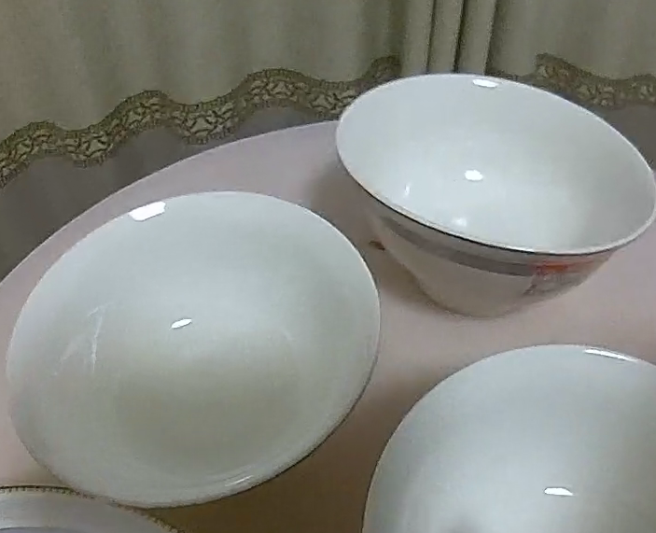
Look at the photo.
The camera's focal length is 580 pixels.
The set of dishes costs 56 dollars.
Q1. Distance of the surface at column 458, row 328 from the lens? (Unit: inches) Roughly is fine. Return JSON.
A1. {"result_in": 12}

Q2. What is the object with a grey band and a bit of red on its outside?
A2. A deep white bowl

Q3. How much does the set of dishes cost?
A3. 56 dollars

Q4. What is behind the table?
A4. A curtain with patterned trim

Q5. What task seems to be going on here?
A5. Dishes seem to be being set out or picked up.

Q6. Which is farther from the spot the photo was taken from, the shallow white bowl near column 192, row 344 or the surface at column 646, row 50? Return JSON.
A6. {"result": "surface at column 646, row 50"}

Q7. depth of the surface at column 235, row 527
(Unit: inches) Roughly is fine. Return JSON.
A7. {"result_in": 9}

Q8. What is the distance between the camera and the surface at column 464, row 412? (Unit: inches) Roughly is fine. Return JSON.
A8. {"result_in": 9}

